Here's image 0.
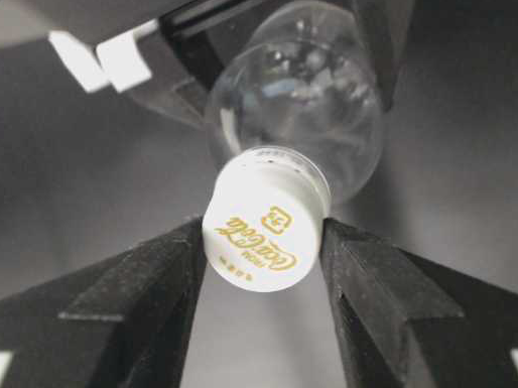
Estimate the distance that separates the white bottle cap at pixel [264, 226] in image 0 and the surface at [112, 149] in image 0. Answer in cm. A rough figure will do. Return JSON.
{"estimate_cm": 23}
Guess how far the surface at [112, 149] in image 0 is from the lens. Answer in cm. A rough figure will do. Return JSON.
{"estimate_cm": 38}
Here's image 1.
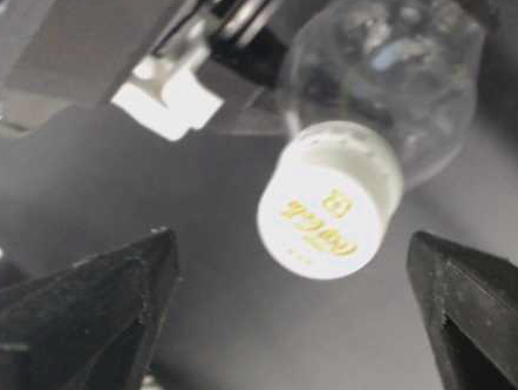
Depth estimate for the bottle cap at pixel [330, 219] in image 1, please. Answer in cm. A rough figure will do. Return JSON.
{"estimate_cm": 18}
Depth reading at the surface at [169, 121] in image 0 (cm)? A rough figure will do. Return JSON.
{"estimate_cm": 36}
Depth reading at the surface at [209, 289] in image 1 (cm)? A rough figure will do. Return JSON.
{"estimate_cm": 46}
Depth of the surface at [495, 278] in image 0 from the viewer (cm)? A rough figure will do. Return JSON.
{"estimate_cm": 37}
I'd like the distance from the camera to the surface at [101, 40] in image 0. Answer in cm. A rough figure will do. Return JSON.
{"estimate_cm": 16}
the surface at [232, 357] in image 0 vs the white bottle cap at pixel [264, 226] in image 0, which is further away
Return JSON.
{"estimate": "surface at [232, 357] in image 0"}
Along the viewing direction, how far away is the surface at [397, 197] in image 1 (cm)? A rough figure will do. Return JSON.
{"estimate_cm": 20}
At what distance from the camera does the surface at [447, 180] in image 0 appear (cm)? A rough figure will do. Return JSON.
{"estimate_cm": 35}
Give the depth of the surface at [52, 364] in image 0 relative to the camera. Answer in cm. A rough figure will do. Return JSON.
{"estimate_cm": 8}
